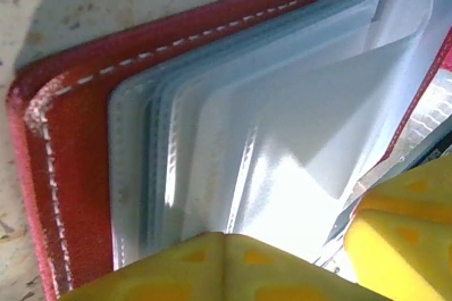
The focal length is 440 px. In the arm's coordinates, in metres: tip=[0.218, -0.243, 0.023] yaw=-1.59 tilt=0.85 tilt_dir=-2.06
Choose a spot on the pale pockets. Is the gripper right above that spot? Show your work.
Pale pockets: at (285, 119)
Going straight down, the gripper lands at: (177, 214)
Gap right in the image: about 0.026 m
Gap up in the image: about 0.017 m
Image right, in the arm's axes = (cos(yaw), sin(yaw)) = (cos(-1.59), sin(-1.59)) = (-0.019, -1.000)
Image up, in the arm's axes = (-sin(yaw), cos(yaw)) = (1.000, -0.019)
Move = gap right * image right + gap up * image up = 0.026 * (-0.019, -1.000) + 0.017 * (1.000, -0.019) = (0.017, -0.026) m
Goal = tip + move = (0.218, -0.243) + (0.017, -0.026) = (0.235, -0.269) m
Distance to move = sqrt(0.017^2 + (-0.026)^2) = 0.031 m
Lined up (within 0.02 m)? 0.031 >= 0.02, so no
